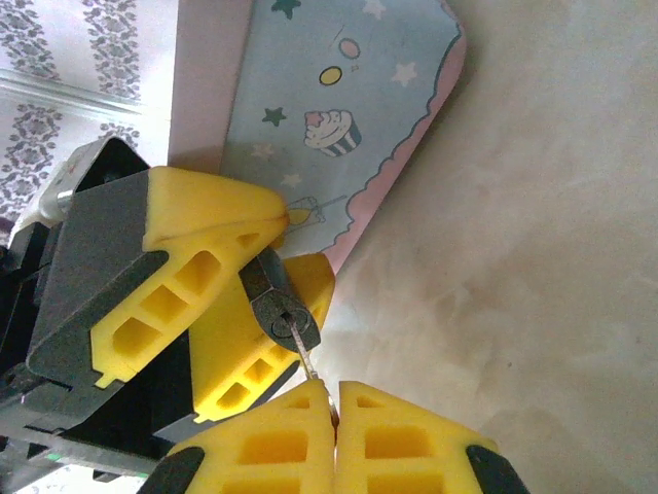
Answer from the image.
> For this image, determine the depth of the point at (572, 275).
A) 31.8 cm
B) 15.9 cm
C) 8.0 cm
C) 8.0 cm
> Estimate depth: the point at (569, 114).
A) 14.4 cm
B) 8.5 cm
B) 8.5 cm
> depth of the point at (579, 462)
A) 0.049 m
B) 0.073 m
B) 0.073 m
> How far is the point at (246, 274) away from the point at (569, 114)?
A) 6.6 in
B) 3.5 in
B) 3.5 in
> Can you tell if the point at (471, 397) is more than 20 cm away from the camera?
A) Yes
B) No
B) No
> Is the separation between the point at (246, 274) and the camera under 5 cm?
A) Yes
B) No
B) No
